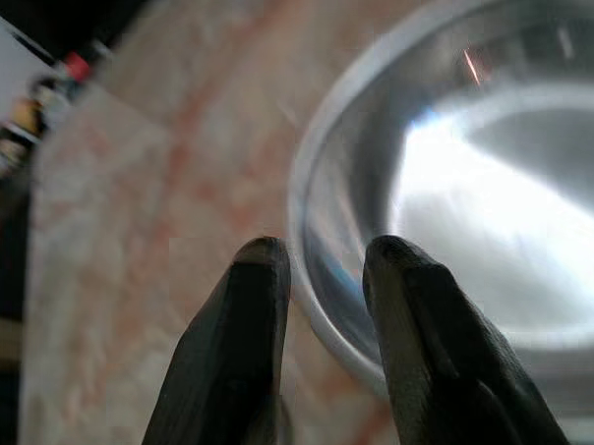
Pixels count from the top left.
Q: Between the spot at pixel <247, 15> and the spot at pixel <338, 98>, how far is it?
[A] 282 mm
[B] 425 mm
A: [A] 282 mm
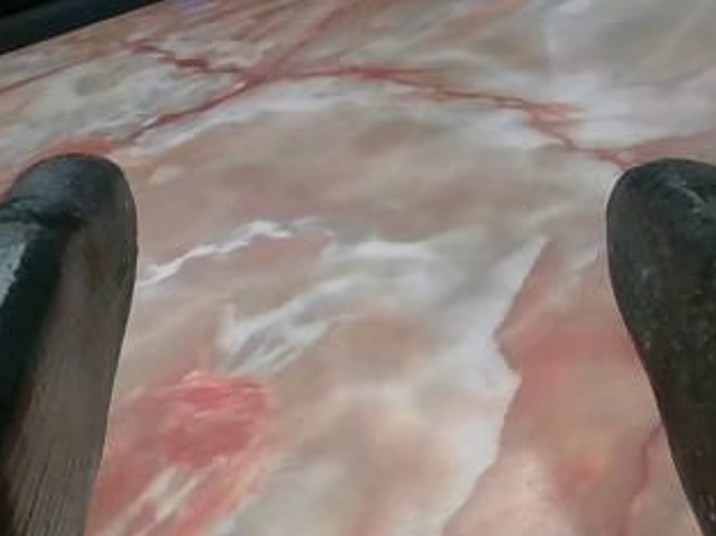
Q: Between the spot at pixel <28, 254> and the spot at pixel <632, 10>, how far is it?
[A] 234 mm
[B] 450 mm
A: [B] 450 mm
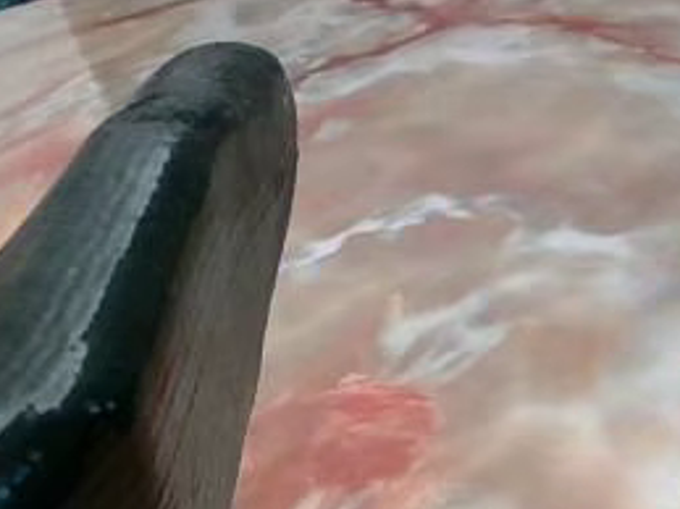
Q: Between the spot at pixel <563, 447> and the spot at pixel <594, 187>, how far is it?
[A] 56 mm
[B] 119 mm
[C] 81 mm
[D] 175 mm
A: [B] 119 mm
